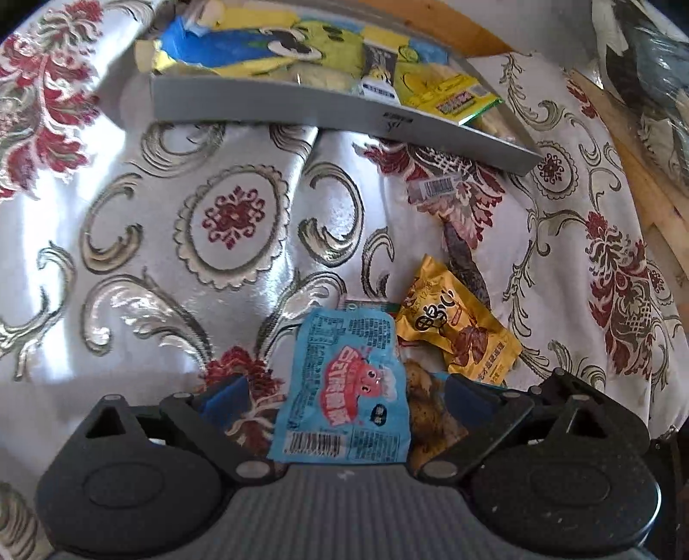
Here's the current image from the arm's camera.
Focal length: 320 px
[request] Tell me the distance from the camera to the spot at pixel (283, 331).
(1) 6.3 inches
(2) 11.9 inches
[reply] 1
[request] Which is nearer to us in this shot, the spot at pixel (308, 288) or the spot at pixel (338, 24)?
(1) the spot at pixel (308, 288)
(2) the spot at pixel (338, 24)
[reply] 1
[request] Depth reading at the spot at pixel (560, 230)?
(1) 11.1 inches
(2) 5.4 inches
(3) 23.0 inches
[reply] 1
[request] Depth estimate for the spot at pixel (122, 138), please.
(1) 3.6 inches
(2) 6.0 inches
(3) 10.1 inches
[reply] 2
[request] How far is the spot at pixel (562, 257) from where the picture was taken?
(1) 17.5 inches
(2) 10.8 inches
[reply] 2
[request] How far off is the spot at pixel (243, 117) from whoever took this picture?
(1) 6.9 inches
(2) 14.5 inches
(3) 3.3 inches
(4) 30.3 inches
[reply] 1
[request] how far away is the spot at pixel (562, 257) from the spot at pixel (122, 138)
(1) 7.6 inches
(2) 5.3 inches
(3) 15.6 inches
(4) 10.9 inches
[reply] 3
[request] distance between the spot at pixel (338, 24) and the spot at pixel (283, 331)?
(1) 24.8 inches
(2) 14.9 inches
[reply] 2
